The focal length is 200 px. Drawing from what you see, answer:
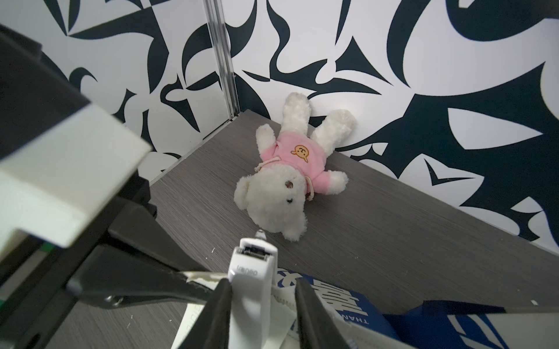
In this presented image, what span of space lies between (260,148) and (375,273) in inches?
11.95

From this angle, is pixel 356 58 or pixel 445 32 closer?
pixel 445 32

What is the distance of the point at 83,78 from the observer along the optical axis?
36.4 centimetres

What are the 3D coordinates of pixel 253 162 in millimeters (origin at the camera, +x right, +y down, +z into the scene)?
(-40, -32, 510)

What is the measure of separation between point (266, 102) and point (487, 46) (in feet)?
1.457

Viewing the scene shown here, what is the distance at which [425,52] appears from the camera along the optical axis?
0.312 m

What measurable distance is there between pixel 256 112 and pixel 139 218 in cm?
57.0

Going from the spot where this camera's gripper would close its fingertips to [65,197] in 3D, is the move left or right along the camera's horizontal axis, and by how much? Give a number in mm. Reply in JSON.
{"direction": "left", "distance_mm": 46}

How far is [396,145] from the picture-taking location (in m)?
0.425

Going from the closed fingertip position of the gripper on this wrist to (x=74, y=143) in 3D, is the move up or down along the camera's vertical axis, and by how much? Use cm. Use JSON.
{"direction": "up", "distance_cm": 5.8}

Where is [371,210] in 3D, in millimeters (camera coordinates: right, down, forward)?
(216, 69, 411)

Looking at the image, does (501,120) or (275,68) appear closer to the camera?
(501,120)

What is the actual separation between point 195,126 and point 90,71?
0.265 metres

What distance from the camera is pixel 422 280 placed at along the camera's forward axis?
12.98 inches

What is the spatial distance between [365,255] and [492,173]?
26.1cm

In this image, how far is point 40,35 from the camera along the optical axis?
1.000 feet

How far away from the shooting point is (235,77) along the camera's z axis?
60.5cm

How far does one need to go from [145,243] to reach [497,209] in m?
0.568

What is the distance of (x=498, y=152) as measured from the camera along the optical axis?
1.075 feet

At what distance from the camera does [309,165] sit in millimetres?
388

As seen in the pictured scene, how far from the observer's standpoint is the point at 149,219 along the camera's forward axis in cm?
12.0

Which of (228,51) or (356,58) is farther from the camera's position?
(228,51)

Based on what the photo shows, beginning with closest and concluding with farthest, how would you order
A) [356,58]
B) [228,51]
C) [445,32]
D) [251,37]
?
1. [445,32]
2. [356,58]
3. [251,37]
4. [228,51]

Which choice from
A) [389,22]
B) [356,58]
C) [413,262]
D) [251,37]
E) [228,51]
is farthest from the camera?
[228,51]

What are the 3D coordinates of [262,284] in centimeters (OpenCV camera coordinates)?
(-0.3, 4.7, 9.1)

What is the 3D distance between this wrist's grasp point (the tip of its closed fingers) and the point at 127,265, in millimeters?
77

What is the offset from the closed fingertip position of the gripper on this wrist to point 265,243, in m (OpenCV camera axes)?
(-0.003, -0.017, 0.008)
